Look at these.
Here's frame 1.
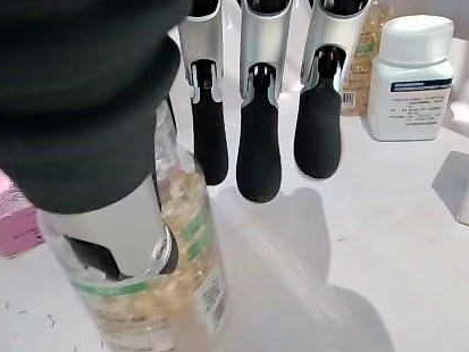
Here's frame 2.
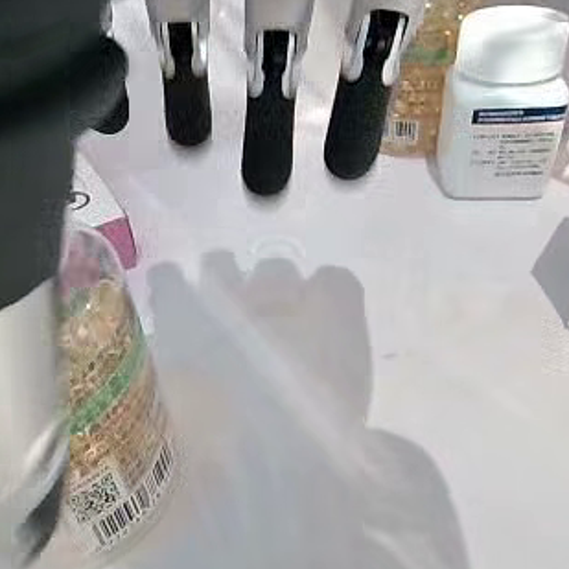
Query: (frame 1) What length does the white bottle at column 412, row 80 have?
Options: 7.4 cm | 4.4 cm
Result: 7.4 cm
